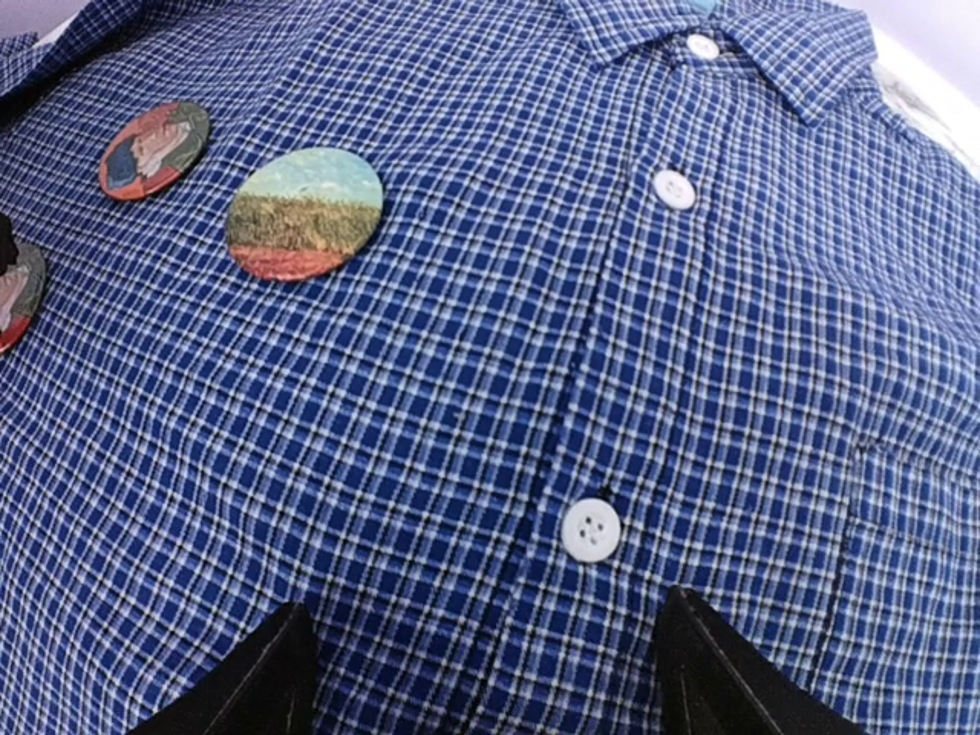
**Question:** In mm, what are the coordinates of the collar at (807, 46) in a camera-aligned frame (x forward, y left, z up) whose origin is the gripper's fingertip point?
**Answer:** [52, -122, 170]

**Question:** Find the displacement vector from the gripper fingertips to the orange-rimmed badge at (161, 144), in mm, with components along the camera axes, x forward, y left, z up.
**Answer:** [51, 107, 125]

